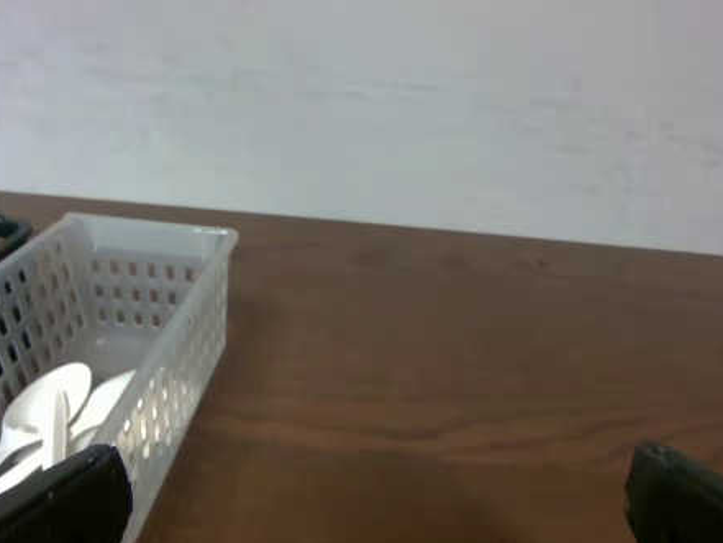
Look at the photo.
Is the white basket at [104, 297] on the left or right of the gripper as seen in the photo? left
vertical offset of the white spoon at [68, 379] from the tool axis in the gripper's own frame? 0.115 meters down
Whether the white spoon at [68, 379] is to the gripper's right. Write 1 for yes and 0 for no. 0
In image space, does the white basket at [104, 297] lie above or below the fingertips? above
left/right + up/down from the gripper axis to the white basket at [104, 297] 0.191 meters to the left; 0.091 meters down
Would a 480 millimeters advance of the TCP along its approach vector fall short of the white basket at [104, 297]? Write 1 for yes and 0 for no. 0
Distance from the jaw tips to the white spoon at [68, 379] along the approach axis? 0.204 meters
